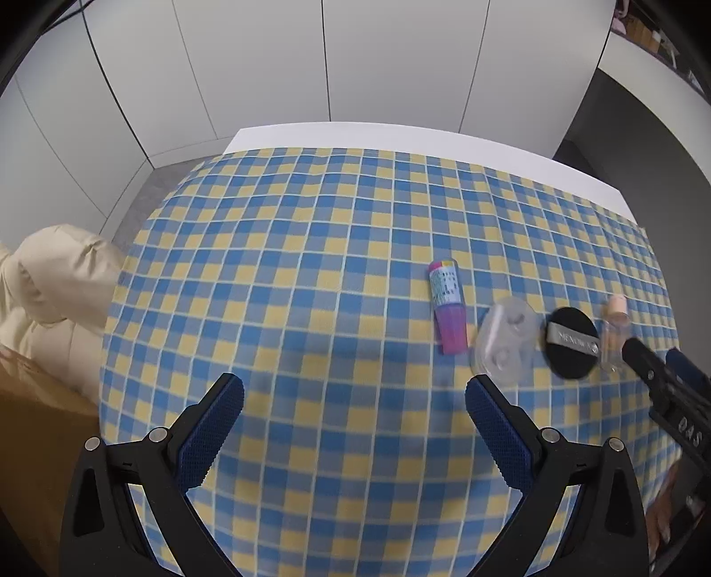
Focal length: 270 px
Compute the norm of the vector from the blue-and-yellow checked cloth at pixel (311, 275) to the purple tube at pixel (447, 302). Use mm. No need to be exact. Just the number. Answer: 85
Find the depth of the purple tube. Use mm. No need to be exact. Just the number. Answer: 152
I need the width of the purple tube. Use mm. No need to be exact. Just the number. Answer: 19
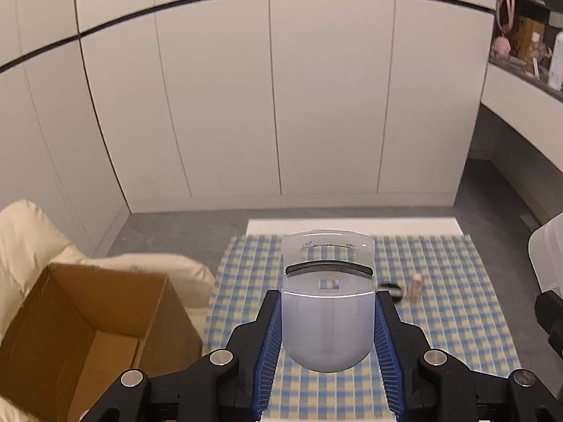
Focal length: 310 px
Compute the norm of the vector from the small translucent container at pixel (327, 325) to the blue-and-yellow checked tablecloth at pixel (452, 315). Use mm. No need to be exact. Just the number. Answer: 532
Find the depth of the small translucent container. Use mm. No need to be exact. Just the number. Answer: 104
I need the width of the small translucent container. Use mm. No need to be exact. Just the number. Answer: 35
